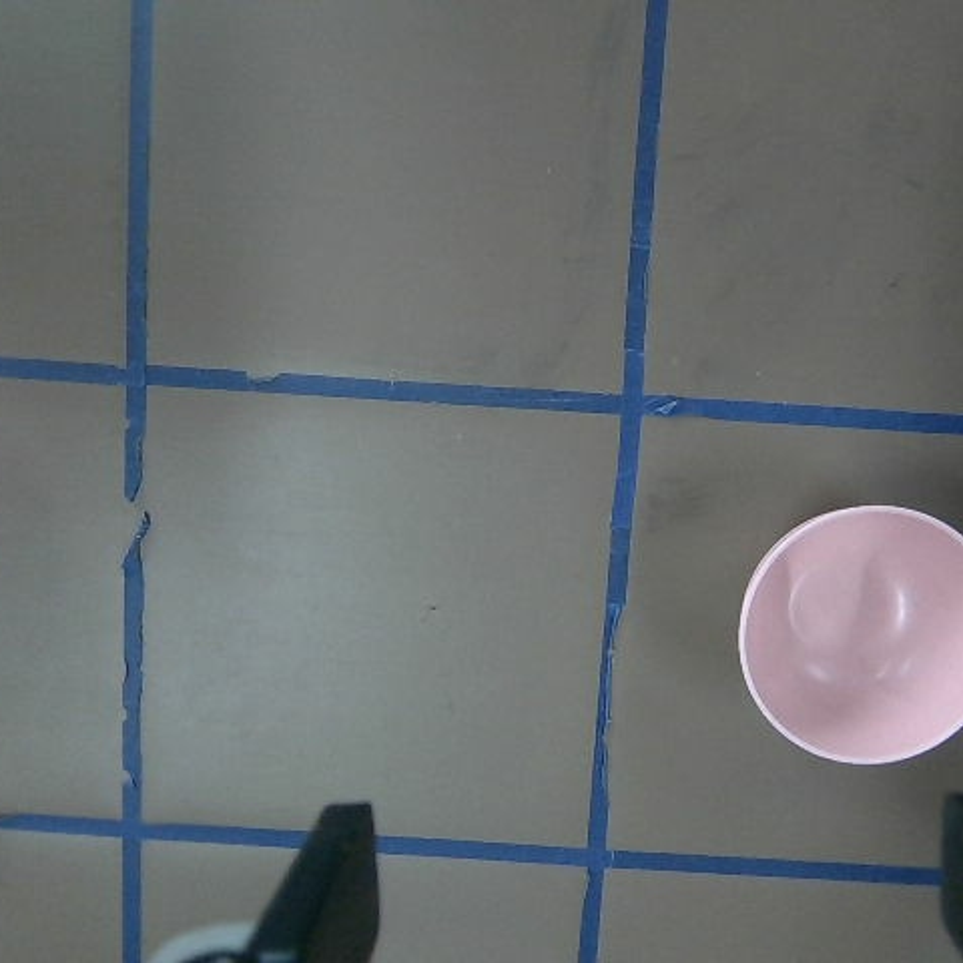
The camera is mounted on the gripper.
Side of the small deep pink bowl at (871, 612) with respect to the end effector: left or right?
Easy: right.
How far ahead of your fingertips is the small deep pink bowl, counting only the way the gripper faces in millimeters?
307 mm ahead.
